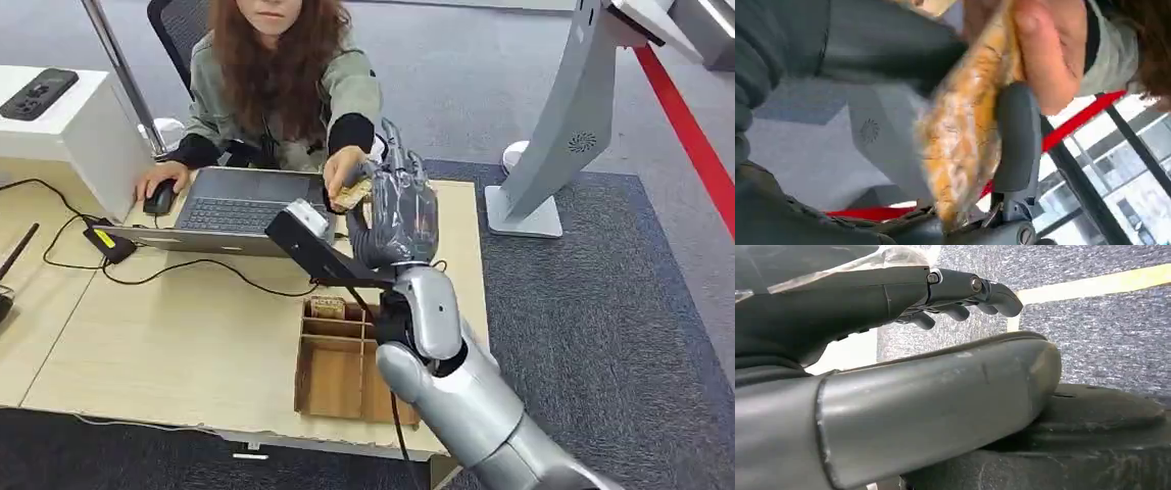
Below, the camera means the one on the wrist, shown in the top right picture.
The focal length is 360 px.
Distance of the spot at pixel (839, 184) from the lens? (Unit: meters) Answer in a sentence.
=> The spot at pixel (839, 184) is at a depth of 3.135 meters.
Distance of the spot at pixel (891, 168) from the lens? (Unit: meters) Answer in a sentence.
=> The spot at pixel (891, 168) is at a depth of 1.326 meters.
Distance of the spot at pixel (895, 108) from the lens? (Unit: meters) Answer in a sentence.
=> The spot at pixel (895, 108) is at a depth of 1.435 meters.
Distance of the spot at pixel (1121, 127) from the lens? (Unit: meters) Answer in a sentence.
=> The spot at pixel (1121, 127) is at a depth of 3.351 meters.
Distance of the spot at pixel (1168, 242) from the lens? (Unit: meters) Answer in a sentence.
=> The spot at pixel (1168, 242) is at a depth of 2.991 meters.
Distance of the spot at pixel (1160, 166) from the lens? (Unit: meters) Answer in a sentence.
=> The spot at pixel (1160, 166) is at a depth of 3.090 meters.
